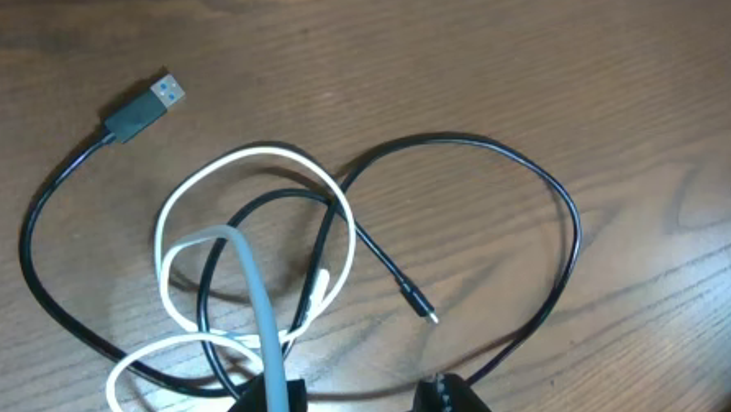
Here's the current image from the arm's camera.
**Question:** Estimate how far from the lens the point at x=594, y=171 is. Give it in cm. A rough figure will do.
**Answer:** 37 centimeters or so.

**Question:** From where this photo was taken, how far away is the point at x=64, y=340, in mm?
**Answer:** Approximately 244 millimeters.

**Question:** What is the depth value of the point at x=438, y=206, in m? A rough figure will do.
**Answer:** Around 0.32 meters.

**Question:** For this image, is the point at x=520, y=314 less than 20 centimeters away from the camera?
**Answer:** No.

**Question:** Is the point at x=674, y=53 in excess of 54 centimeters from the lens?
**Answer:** No.

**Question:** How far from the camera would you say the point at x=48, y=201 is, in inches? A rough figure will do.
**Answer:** Maybe 10 inches.

